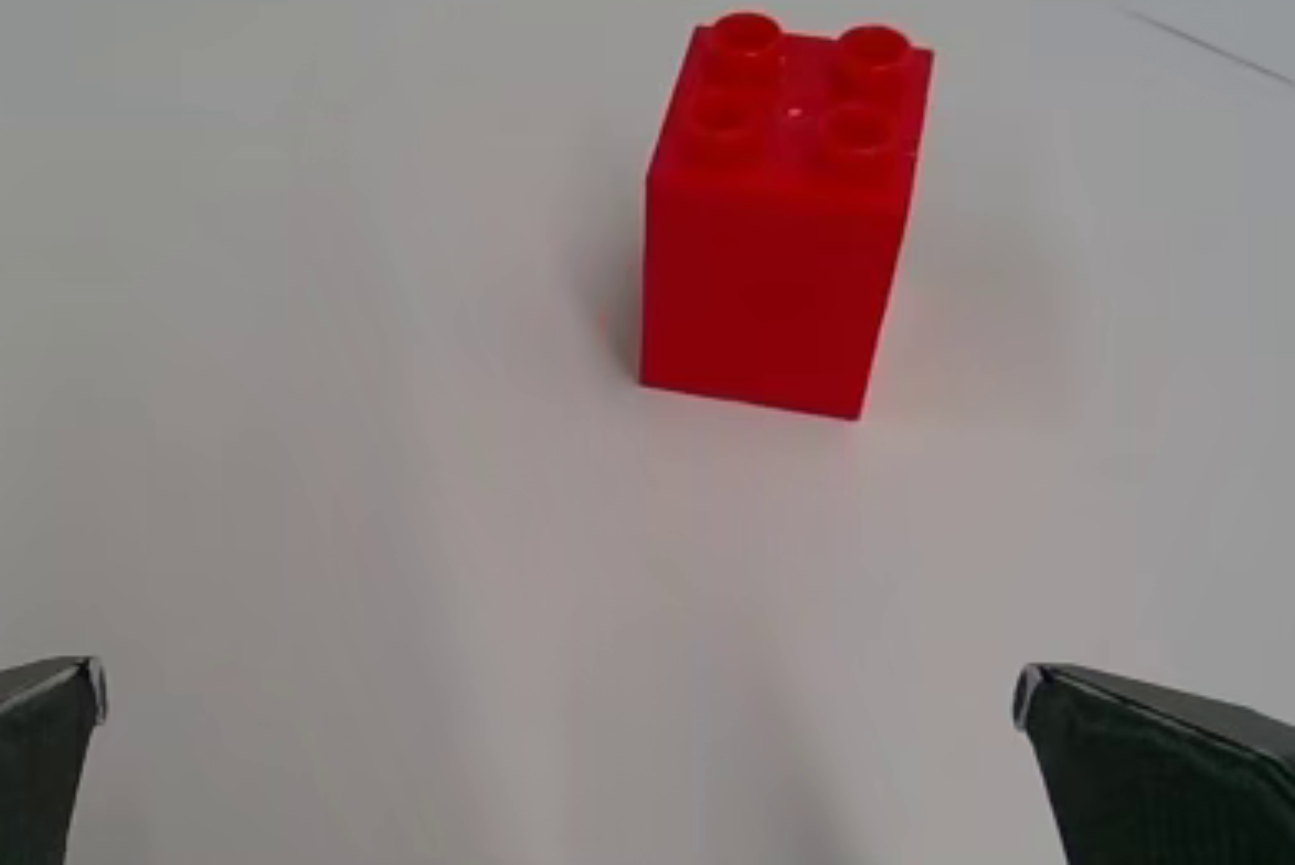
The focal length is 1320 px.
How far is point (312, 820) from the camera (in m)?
0.144
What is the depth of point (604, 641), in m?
0.157
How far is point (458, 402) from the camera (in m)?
0.182
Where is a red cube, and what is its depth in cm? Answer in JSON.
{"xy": [783, 210], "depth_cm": 15.4}
